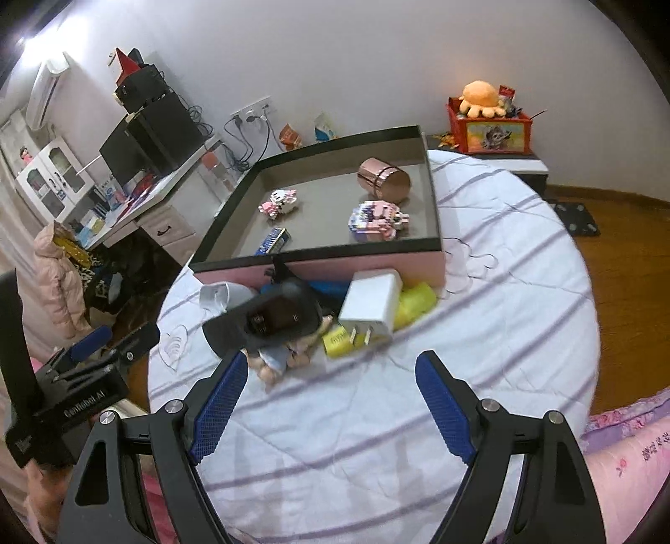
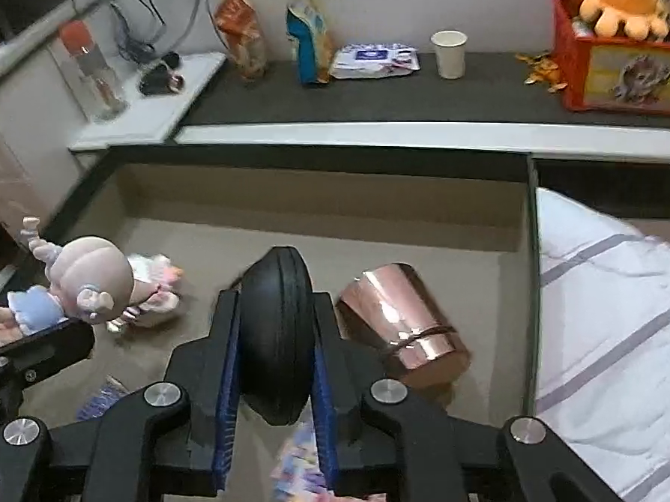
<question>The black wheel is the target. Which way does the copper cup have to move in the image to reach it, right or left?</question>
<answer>left</answer>
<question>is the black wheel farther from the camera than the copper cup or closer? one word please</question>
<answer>closer</answer>
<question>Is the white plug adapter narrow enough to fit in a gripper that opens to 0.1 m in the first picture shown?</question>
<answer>Yep.</answer>
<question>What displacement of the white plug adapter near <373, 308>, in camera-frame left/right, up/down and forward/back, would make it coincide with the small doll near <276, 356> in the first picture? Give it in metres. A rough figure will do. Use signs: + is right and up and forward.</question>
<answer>-0.08, -0.04, +0.02</answer>
